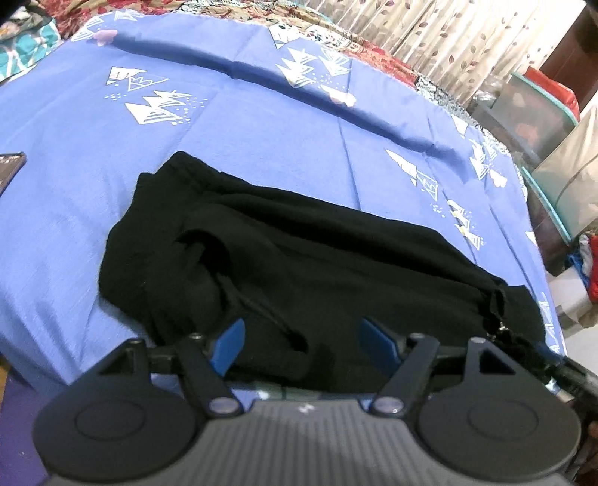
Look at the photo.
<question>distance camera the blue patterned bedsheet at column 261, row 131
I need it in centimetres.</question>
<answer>Roughly 39.1 centimetres.</answer>
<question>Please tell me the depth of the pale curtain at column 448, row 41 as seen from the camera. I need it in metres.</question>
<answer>Maybe 0.957 metres.</answer>
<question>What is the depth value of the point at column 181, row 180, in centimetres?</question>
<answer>Close to 21.0 centimetres.</answer>
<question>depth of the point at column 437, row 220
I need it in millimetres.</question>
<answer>Approximately 467 millimetres.</answer>
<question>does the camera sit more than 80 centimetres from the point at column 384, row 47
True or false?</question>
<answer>true</answer>
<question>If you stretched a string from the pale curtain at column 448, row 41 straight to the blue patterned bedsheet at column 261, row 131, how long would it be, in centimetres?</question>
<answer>It comes to 133.1 centimetres.</answer>
